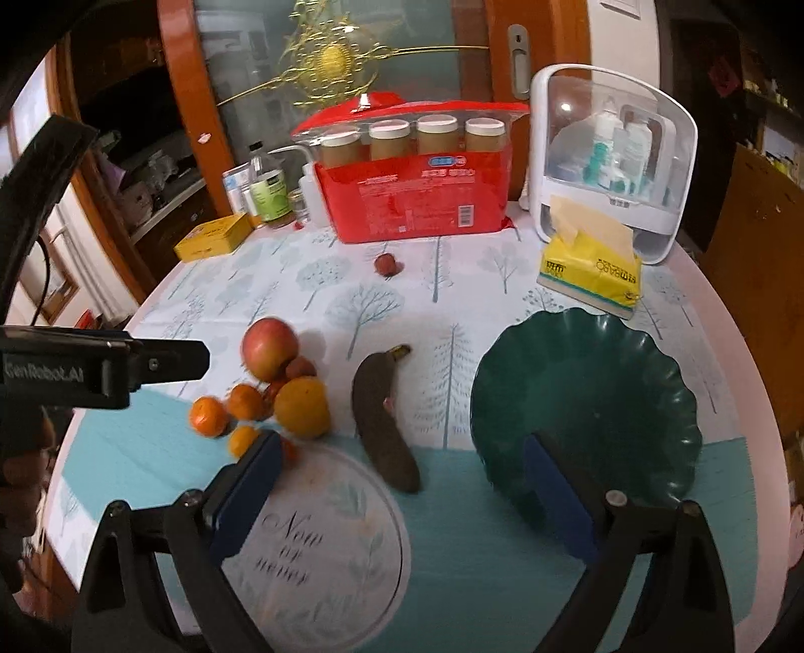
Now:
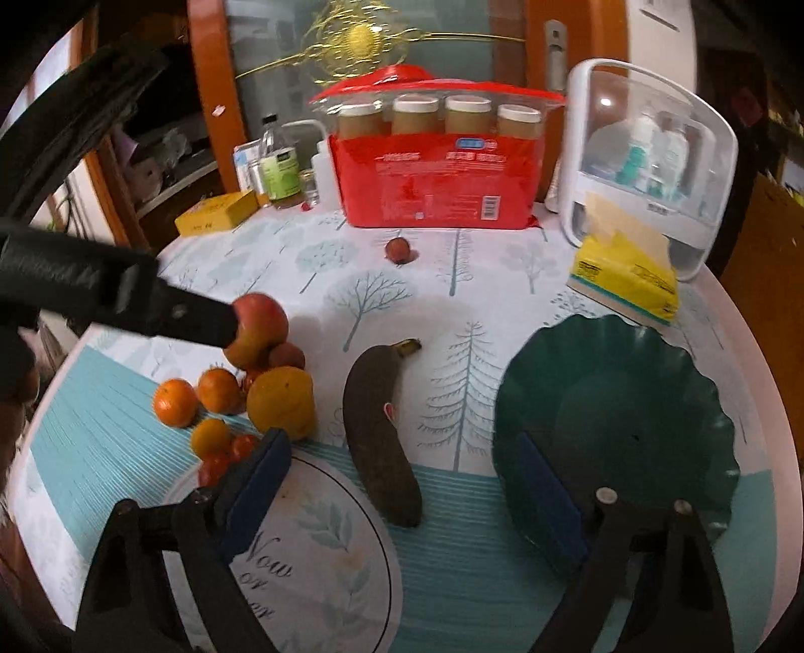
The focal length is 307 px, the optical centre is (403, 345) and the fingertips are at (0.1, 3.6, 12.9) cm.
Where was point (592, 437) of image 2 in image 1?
[557, 415]
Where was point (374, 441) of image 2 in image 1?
[377, 431]
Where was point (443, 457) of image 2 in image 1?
[435, 438]
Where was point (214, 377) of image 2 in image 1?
[241, 392]
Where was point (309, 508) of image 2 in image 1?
[332, 488]
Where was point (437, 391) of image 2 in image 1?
[427, 386]
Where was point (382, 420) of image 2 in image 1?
[382, 414]
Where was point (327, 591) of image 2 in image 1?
[352, 553]
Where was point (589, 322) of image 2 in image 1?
[553, 316]
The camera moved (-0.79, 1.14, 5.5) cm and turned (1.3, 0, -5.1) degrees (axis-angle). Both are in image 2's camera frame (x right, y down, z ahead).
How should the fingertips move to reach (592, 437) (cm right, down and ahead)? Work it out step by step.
Same point in image 1: (557, 415)
Lens distortion: too large to triangulate
Depth by eye ≈ 19.1 cm
Right of the camera ≈ 14.2 cm
Down from the camera ≈ 6.9 cm
Offset = (right, down, depth) - fingertips = (14.2, 6.9, 19.1) - (0.1, 3.6, 12.9) = (14.1, 3.3, 6.2) cm
Would the fingertips close on that exact spot? no
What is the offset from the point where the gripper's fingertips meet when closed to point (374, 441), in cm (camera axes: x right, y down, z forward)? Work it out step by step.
Same point in image 1: (377, 431)
Lens distortion: small
With the camera's turn undone = (377, 431) rotated by (-1.3, 0, 5.1) degrees = (369, 436)
Disparity in x = 369 - 374 = -5 px, too small to triangulate
Depth by eye ≈ 18.3 cm
Right of the camera ≈ -1.8 cm
Down from the camera ≈ 5.9 cm
Offset = (right, down, depth) - fingertips = (-1.8, 5.9, 18.3) - (0.1, 3.6, 12.9) = (-1.9, 2.3, 5.4) cm
Would the fingertips close on that exact spot? no
